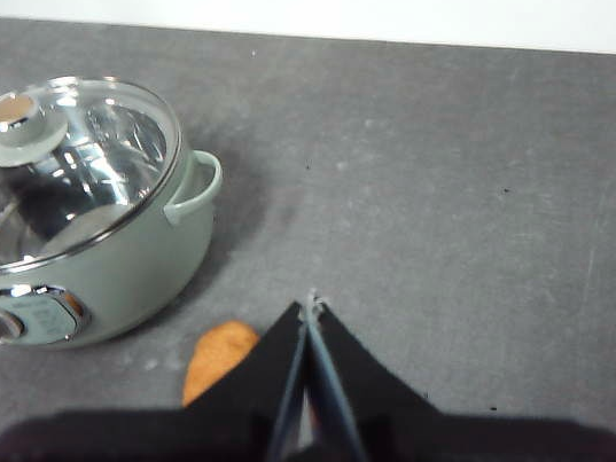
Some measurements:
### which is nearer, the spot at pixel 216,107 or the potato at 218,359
the potato at 218,359

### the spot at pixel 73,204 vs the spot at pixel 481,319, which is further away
the spot at pixel 73,204

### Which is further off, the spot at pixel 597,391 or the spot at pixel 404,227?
the spot at pixel 404,227

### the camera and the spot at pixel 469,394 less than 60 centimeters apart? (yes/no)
yes

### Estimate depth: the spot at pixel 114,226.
39.4 centimeters

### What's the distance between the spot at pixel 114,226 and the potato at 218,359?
12.9 centimeters

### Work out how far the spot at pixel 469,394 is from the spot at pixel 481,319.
7.2 centimeters

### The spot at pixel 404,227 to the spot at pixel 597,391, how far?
22.1 centimeters

